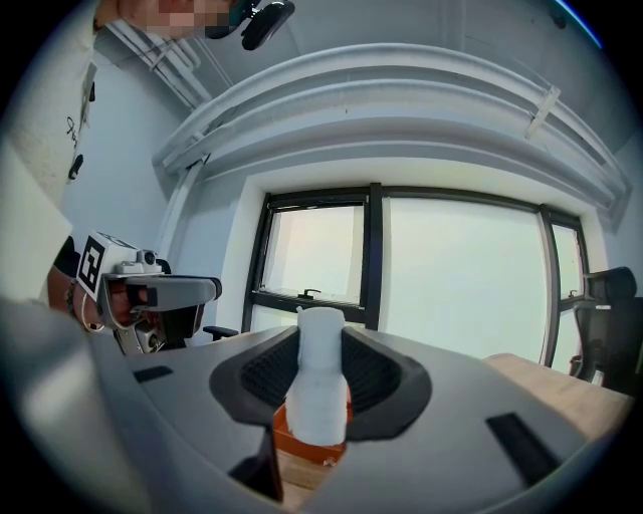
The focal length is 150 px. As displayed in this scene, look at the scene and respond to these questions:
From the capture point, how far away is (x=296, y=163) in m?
0.922

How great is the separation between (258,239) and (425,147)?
136.4 cm

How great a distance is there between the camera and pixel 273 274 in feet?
3.896

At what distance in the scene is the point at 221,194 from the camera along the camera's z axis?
42.90 inches

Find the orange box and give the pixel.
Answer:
[298, 443]

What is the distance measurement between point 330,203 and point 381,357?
1.113m

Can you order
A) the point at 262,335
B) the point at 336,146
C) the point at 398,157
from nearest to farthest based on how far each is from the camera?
1. the point at 262,335
2. the point at 398,157
3. the point at 336,146

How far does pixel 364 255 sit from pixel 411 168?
2.079 ft

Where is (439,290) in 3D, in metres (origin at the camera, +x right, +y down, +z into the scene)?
(0.750, 0.247, 0.819)

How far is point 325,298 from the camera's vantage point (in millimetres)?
1026

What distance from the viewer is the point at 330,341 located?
0.337ft

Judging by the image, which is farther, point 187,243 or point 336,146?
point 187,243

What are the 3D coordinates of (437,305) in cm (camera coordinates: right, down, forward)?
(73.0, 34.1, 80.2)

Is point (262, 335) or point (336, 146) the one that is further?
point (336, 146)

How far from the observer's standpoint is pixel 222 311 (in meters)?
0.855

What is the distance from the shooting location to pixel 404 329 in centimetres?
83.1

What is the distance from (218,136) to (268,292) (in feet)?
4.089

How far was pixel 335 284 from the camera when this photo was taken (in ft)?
3.383
